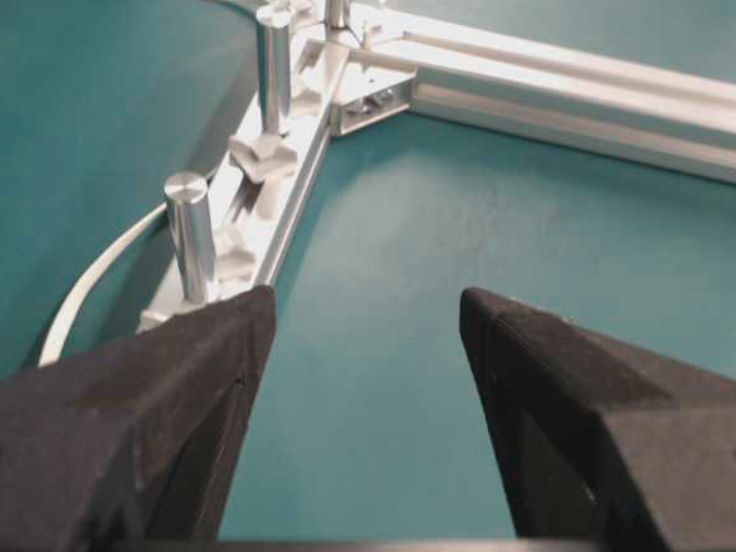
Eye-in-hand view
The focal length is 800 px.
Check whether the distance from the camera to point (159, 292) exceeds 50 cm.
No
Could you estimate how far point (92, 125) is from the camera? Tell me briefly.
The distance between the lens and point (92, 125) is 34.0 cm.
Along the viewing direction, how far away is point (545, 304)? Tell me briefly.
The range from the camera to point (545, 304) is 30.7 cm.
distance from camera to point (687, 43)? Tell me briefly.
Seen from the camera, point (687, 43) lies at a depth of 41.1 cm.
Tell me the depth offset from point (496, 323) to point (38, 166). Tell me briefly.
Taking point (496, 323) as the reference, point (38, 166) is farther away by 18.7 cm.
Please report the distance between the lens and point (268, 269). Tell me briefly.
Looking through the camera, point (268, 269) is about 28.9 cm away.
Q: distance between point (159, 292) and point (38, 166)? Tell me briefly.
Straight-line distance, point (159, 292) to point (38, 166): 10.5 cm.
